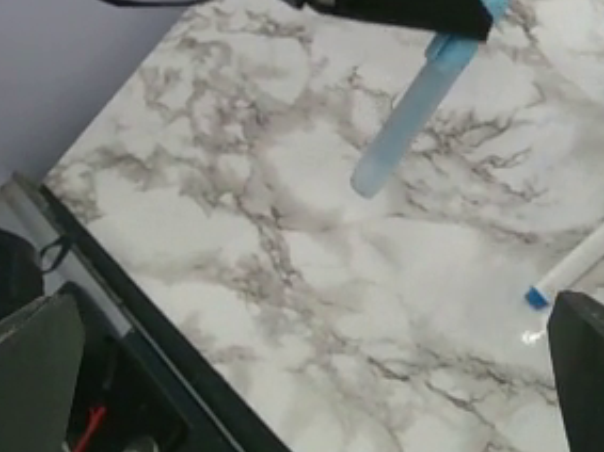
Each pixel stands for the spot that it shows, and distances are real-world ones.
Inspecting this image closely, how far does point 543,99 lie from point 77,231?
393 mm

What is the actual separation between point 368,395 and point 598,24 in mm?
259

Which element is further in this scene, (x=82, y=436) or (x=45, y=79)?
(x=45, y=79)

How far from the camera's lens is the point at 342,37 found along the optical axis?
62.7 centimetres

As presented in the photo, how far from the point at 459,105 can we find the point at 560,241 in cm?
12.8

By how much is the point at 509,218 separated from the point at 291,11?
1.006 feet

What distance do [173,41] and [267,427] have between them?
409 millimetres

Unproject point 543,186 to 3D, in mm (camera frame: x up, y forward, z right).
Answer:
(22, 458, 134)

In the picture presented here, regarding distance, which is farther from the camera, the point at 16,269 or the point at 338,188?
the point at 338,188

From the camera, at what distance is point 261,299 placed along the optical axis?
537 millimetres

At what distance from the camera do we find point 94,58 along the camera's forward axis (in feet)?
2.592

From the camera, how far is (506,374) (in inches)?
16.30

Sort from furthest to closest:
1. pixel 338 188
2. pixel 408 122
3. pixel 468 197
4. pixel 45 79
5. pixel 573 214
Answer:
pixel 45 79 > pixel 338 188 > pixel 468 197 > pixel 573 214 > pixel 408 122

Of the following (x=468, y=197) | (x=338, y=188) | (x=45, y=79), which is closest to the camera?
(x=468, y=197)

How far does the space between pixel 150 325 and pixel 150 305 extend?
0.78 inches

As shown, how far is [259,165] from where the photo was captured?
1.990ft

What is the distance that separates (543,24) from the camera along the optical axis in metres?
0.519

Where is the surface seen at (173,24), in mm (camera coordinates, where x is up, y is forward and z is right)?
(196, 816, -124)

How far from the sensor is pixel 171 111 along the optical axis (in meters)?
0.708

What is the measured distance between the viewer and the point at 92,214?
698 millimetres

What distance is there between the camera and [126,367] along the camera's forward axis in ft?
1.859

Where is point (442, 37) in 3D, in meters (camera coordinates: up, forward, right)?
(0.088, 0.385, 0.066)

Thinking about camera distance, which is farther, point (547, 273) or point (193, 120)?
point (193, 120)
